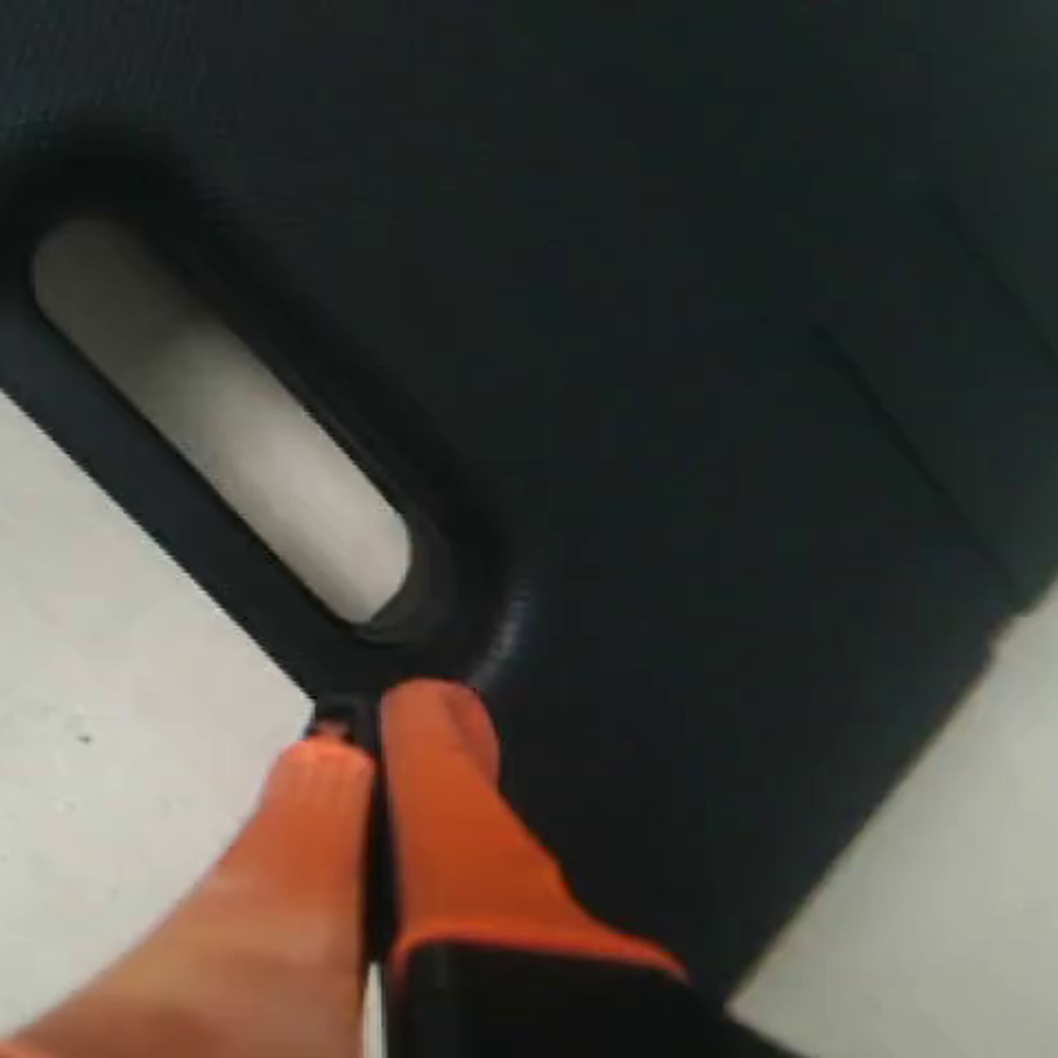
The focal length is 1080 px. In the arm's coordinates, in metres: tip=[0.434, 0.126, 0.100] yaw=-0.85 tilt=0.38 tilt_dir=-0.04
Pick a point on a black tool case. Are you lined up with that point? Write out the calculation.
Black tool case: at (688, 307)
Spot straight below the gripper: (261, 628)
Offset right in the image ≈ 0.078 m
Offset up in the image ≈ 0.059 m
Image right, in the arm's axes = (cos(yaw), sin(yaw)) = (cos(-0.85), sin(-0.85)) = (0.660, -0.751)
Image up, in the arm's axes = (-sin(yaw), cos(yaw)) = (0.751, 0.660)
Move = offset right × image right + offset up × image up = 0.078 × (0.660, -0.751) + 0.059 × (0.751, 0.660) = (0.096, -0.020) m
New position = tip + move = (0.434, 0.126) + (0.096, -0.020) = (0.530, 0.106) m
Distance to move = √(0.096² + (-0.020)²) = 0.098 m
Lined up (within 0.02 m)? 0.098 ≥ 0.02, so no
